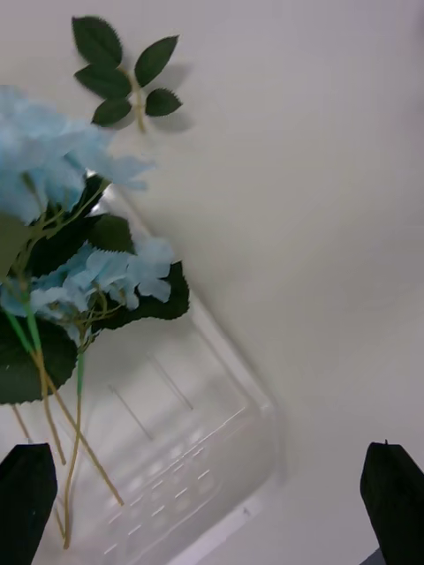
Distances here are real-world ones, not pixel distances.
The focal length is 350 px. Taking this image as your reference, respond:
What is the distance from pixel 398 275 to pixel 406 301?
1.22 inches

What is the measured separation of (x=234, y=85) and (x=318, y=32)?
0.120m

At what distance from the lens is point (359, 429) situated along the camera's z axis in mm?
386

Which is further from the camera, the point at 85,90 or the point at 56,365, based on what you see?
the point at 85,90

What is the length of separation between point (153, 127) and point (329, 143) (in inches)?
7.79

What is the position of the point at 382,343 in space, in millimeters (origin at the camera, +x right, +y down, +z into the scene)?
(196, 70, 391)

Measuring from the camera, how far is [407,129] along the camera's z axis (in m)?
0.402

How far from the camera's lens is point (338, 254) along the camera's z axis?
389 mm

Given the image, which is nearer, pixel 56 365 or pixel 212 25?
pixel 56 365

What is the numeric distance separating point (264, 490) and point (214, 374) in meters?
0.126

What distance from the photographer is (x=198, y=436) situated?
35.4 centimetres

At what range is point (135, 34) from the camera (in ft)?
1.228

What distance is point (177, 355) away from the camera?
357 millimetres

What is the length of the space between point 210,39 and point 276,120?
0.380 ft

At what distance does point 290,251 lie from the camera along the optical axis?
1.259 feet

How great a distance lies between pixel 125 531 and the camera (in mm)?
308

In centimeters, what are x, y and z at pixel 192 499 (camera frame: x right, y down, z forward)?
(-1.5, 18.2, 28.9)

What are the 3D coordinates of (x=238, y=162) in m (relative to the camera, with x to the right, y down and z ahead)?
(0.031, -0.132, 0.381)

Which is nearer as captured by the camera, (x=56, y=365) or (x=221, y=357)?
(x=56, y=365)

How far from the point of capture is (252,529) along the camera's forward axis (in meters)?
0.372

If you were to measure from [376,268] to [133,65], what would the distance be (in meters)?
0.351
